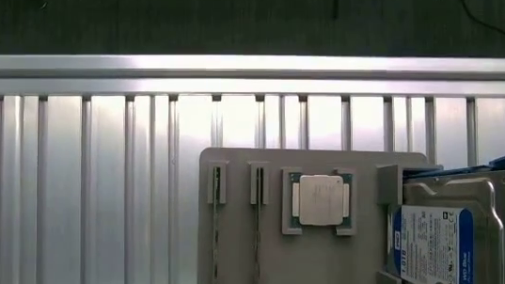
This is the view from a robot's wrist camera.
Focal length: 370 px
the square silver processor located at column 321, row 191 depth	32 centimeters
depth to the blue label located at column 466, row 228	22 centimeters
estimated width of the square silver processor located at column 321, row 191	4 centimeters
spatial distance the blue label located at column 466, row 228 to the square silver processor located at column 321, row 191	12 centimeters
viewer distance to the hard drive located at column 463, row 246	22 centimeters
